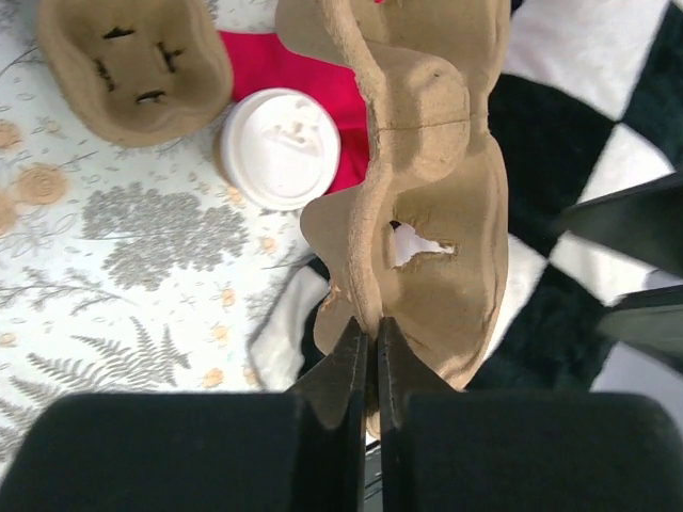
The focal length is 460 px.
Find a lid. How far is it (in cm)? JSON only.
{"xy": [279, 138], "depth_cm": 33.3}
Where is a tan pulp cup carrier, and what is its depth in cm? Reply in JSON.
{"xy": [133, 50], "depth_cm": 32.9}
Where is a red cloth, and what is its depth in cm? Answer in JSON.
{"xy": [269, 66], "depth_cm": 40.6}
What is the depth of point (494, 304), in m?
0.206
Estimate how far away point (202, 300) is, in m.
0.415
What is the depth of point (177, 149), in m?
0.385
